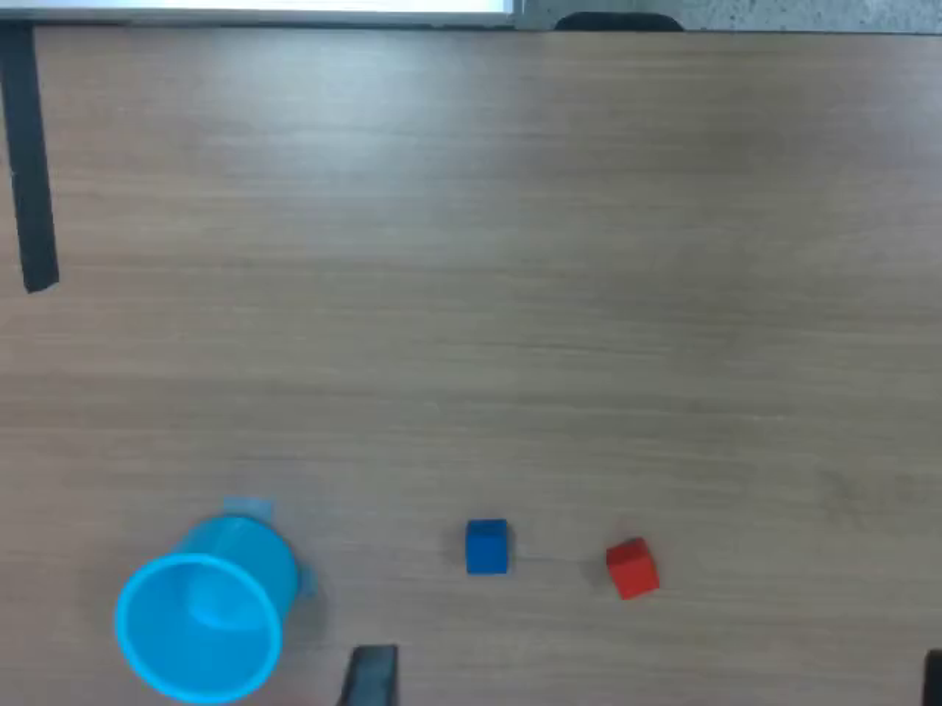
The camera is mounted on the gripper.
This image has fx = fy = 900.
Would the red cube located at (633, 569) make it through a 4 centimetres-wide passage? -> Yes.
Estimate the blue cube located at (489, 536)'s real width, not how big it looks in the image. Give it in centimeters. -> Approximately 2.7 centimetres.
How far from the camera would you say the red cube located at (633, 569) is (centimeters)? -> Approximately 56.0 centimetres.
